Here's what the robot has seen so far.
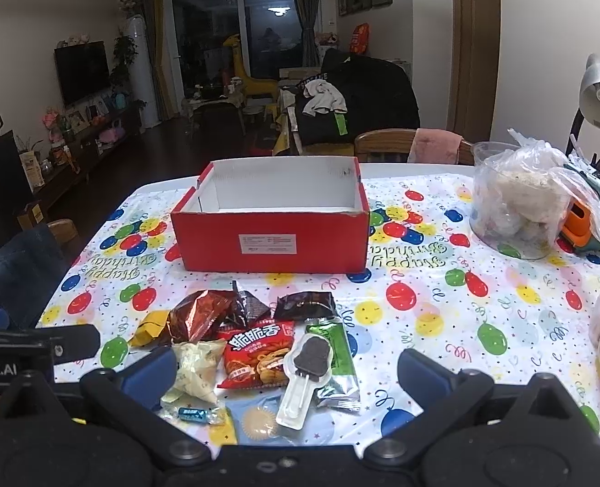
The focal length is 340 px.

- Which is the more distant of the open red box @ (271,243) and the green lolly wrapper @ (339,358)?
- the open red box
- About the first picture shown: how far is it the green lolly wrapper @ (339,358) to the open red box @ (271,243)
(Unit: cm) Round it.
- roughly 19cm
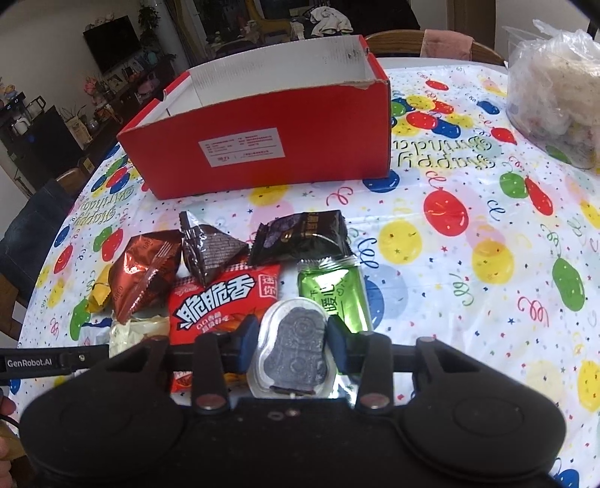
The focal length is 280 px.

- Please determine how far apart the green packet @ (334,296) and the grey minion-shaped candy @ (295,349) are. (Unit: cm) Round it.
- roughly 6cm
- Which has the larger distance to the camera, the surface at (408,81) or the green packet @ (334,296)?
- the surface at (408,81)
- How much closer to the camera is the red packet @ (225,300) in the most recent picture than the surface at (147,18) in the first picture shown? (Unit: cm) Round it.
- 354cm
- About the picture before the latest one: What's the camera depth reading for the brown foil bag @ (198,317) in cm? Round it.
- roughly 37cm
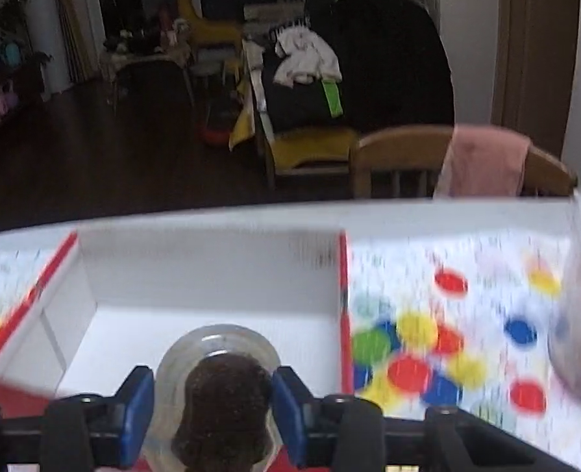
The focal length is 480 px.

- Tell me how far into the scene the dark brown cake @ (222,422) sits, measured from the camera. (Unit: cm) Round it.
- roughly 13cm
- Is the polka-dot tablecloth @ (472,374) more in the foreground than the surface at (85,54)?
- yes
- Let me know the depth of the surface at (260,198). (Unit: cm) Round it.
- roughly 219cm
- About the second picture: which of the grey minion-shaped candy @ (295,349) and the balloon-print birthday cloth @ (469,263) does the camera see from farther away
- the balloon-print birthday cloth
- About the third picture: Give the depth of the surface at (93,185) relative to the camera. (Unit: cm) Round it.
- roughly 242cm
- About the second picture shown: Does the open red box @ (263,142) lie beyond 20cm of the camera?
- yes
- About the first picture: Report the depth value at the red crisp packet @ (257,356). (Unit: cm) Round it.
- roughly 35cm
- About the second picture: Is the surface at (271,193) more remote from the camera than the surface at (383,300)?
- yes
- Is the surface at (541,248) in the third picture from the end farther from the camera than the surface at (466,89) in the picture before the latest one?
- yes
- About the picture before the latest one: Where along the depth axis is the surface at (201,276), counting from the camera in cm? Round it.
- roughly 21cm
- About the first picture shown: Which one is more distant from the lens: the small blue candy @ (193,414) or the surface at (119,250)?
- the surface at (119,250)
